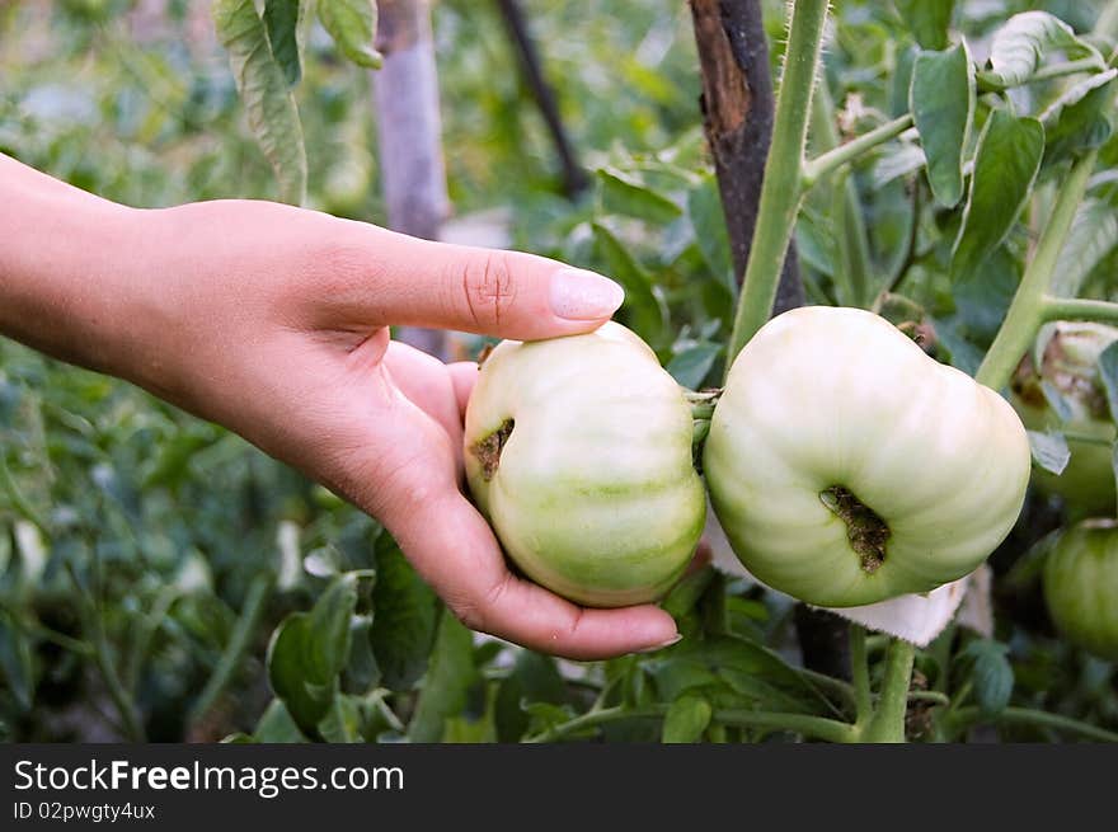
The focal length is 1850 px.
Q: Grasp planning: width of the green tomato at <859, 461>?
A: 8.3 cm
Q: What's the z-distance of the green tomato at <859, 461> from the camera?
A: 47.4 cm
